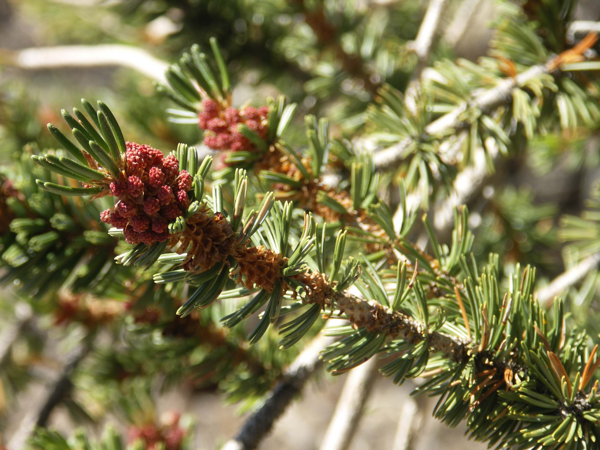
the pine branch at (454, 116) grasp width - 0.7cm
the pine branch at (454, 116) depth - 21.7cm
